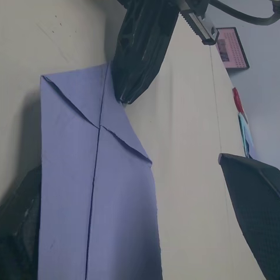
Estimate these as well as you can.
Input: Which is nearer to us in this shot, the paper at (x=97, y=192) or the spot at pixel (x=36, y=216)?
Options: the paper at (x=97, y=192) | the spot at pixel (x=36, y=216)
Output: the spot at pixel (x=36, y=216)
Input: does the spot at pixel (x=278, y=229) exceed 1 inch in distance from the camera
Options: No | Yes
Output: Yes
Input: What's the depth to the spot at pixel (x=148, y=185)?
Options: 9 inches | 5 inches
Output: 5 inches
